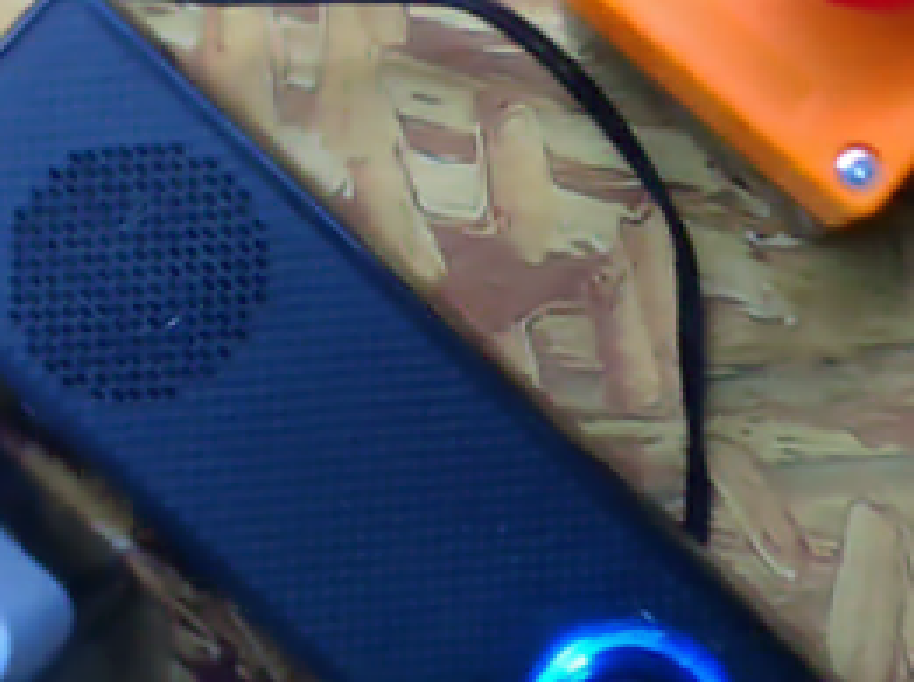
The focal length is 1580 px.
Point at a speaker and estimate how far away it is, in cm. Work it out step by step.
Location: (362, 484)
Edge pixels: (201, 579), (440, 323)
Size in the image = sqrt((440 - 201)**2 + (579 - 323)**2) = 350 px
Actual size ~ 6.0 cm
Depth = focal length * actual size / size in the image = 1580 * 6.0 / 350 = 27.1 cm
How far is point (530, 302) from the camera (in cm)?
32.5
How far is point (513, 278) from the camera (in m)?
0.325
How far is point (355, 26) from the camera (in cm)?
32.6
